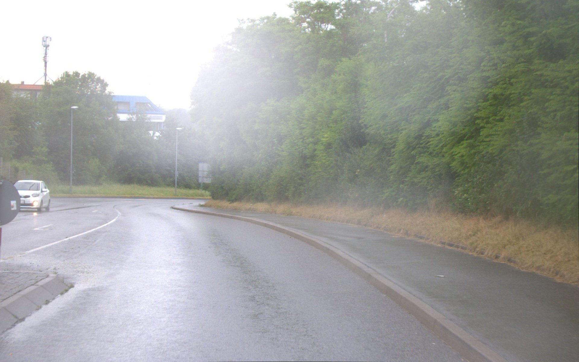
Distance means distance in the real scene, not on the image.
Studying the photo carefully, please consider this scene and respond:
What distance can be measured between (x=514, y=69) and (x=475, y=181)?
3634 millimetres

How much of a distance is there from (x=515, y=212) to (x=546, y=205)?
6.29 feet

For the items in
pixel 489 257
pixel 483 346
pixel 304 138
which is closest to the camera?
pixel 483 346

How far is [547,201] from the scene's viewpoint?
17127 mm

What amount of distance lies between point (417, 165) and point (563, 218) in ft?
34.6

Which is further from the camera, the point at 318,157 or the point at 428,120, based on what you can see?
the point at 318,157

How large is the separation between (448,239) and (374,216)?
8848 mm

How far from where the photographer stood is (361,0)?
5133 cm

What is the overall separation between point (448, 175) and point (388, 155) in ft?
18.4

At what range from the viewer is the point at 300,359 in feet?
27.6

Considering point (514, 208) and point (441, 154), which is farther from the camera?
point (441, 154)

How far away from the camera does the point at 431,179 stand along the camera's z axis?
2528 cm

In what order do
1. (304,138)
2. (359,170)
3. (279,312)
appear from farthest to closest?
(304,138) > (359,170) > (279,312)

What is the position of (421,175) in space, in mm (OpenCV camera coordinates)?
(3357, -53, 25925)

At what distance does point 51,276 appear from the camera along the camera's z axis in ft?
43.8

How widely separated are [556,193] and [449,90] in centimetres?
1010

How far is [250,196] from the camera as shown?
190ft

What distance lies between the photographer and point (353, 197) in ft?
116

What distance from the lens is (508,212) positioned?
19.3 metres

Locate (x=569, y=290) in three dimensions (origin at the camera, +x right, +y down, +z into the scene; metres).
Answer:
(3.33, 1.33, 12.22)

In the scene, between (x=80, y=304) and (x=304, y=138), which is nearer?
(x=80, y=304)

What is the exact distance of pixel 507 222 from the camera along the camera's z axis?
19.5 m

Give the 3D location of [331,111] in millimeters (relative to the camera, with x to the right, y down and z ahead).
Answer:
(1728, -2577, 40615)
